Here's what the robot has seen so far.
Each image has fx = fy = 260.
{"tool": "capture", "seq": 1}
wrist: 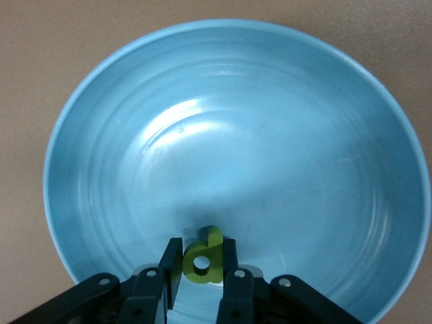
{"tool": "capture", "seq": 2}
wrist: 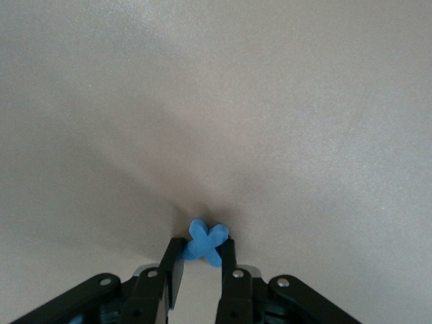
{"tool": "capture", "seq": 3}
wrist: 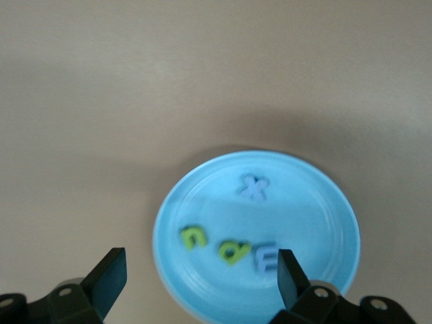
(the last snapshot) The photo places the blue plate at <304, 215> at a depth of 26.6 cm.
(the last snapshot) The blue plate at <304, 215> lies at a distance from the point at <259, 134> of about 9.5 cm.
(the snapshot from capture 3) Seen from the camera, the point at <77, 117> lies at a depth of 26.7 cm.
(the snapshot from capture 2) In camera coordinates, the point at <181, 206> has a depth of 15.2 cm.
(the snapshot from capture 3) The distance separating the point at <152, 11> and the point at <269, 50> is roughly 11.3 cm.
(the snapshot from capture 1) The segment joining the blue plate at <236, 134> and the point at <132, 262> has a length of 11.0 cm.
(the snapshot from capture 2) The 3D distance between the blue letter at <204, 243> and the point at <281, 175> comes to 5.9 cm.
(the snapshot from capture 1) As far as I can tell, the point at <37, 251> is 19.1 cm from the camera.
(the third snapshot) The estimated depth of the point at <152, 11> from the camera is 23.8 cm.
